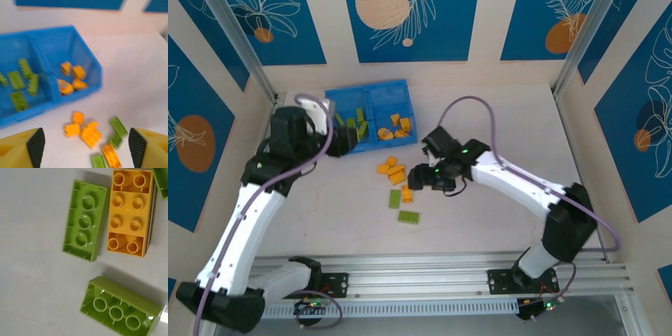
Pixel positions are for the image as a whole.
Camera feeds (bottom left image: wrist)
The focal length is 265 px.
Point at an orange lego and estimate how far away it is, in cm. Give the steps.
Pixel: (129, 211)
Edges: (109, 209), (153, 214)
Size in the image = sqrt((153 - 109)^2 + (214 - 209)^2) = 44 px
True size ≈ 3.4 cm
Distance from the camera = focal length * true size / size in the image = 265 * 3.4 / 44 = 20.5 cm
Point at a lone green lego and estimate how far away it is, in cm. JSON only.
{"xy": [123, 312], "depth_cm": 21.8}
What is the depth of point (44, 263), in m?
0.269
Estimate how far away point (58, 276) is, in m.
0.265
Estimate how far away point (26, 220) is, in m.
0.266
